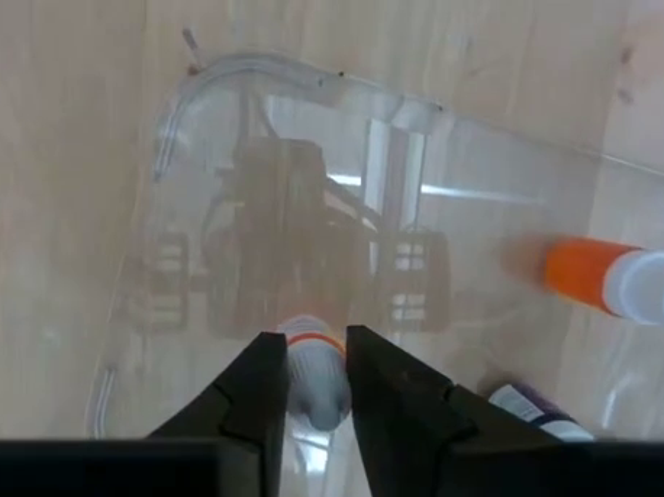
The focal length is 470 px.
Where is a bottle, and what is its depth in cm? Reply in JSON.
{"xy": [634, 281], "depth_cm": 10.7}
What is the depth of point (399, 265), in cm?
14.8
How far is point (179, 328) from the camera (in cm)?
14.9
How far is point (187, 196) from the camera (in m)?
0.143
